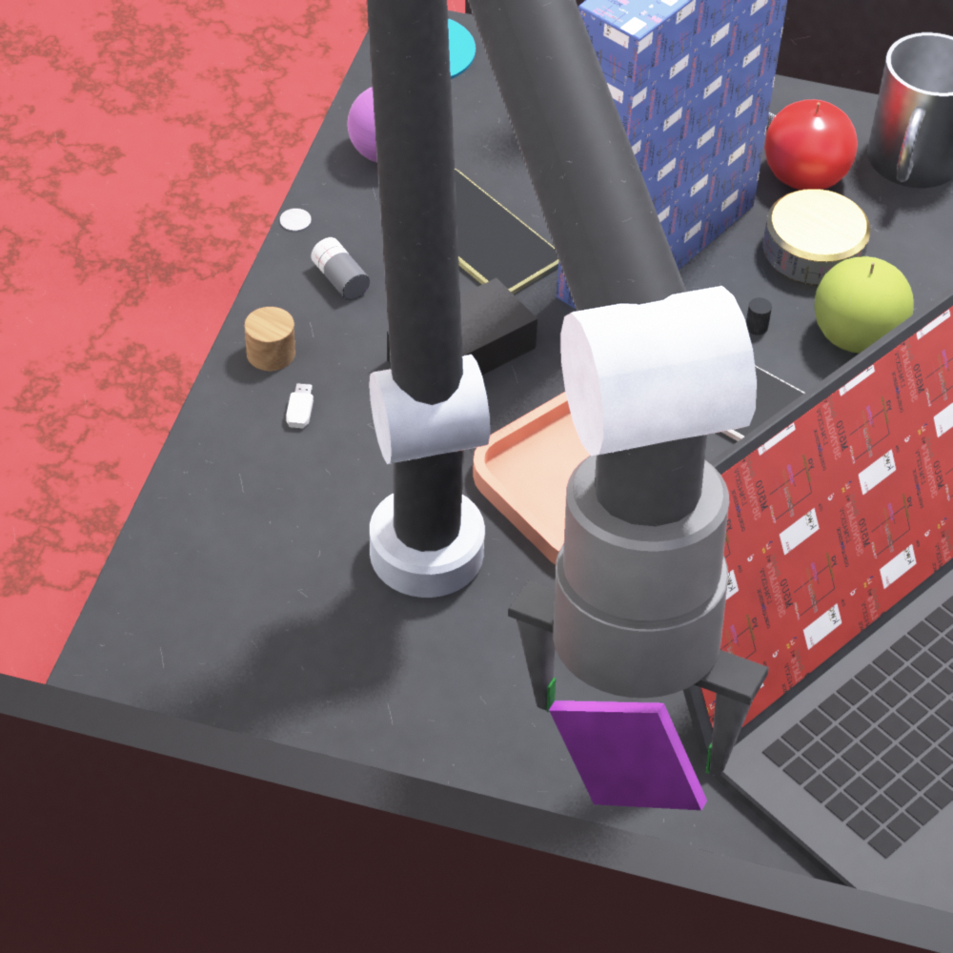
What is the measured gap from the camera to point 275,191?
3.018m

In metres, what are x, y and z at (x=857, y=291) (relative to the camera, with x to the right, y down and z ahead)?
(0.295, -0.144, 1.750)

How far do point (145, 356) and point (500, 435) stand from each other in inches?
47.01

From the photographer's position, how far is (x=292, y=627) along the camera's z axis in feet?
5.278

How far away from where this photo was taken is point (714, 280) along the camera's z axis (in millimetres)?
1849

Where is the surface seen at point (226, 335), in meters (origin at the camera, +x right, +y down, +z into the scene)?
(-0.199, -0.112, 1.793)

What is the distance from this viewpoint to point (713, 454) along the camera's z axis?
172.6 cm

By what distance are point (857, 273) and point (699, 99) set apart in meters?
0.186

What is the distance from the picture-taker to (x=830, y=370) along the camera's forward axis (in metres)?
1.787

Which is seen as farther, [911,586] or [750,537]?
[911,586]

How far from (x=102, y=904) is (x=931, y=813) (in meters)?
0.630

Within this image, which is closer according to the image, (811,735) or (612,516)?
(612,516)

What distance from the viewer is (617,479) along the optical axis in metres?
1.004

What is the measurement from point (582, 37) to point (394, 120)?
1.097 ft

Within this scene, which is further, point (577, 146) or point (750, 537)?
point (750, 537)

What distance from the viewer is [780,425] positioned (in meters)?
1.493

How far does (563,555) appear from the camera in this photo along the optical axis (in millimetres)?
1057
